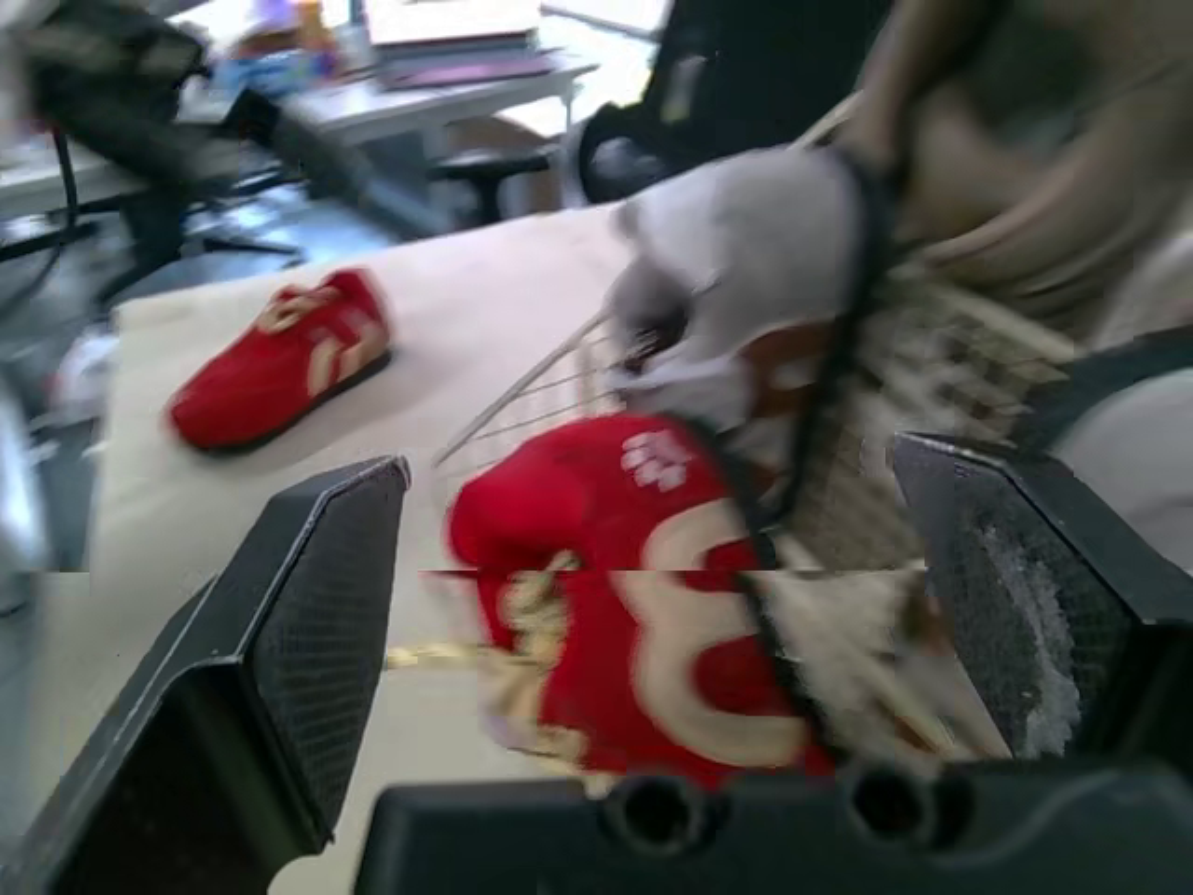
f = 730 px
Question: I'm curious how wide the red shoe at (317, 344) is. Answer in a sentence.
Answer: Side to side, the width of the red shoe at (317, 344) is about 6.5 centimeters.

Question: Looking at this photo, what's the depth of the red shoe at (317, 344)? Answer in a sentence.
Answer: The camera sees the red shoe at (317, 344) at a depth of 47.6 centimeters.

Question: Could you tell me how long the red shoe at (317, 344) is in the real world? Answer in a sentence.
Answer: The real-world length of the red shoe at (317, 344) comes to approximately 16.2 centimeters.

